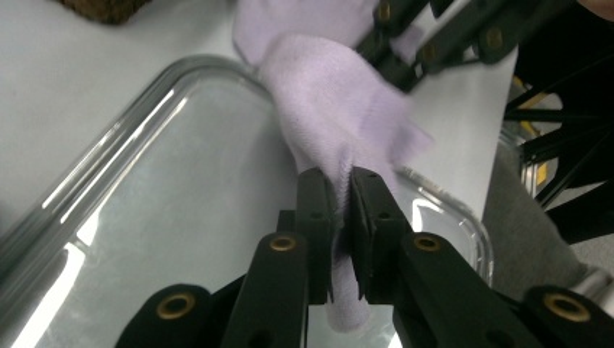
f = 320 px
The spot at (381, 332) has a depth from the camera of 6in.
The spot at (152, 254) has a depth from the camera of 5in.
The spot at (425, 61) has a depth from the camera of 5in.
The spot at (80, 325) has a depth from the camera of 4in.
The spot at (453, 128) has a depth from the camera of 8in.
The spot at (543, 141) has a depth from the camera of 47in.
